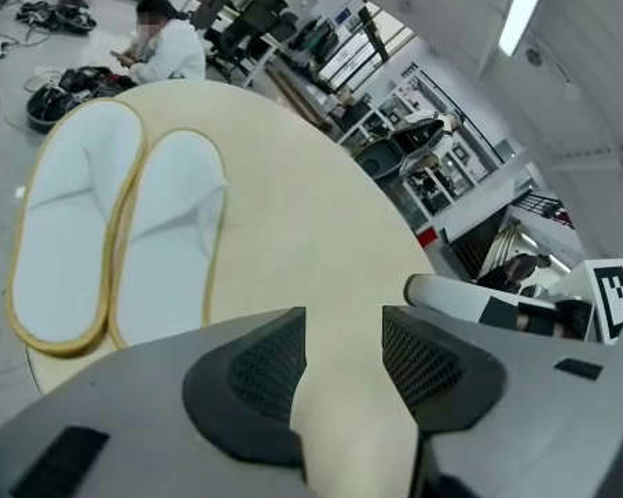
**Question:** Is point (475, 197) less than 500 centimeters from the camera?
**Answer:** yes

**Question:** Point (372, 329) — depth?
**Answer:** 33.1 centimeters

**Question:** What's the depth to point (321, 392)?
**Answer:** 21.8 centimeters

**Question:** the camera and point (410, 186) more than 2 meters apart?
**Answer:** yes

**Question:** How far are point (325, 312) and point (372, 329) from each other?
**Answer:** 10.0 centimeters

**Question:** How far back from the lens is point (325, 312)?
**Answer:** 28.8 centimeters

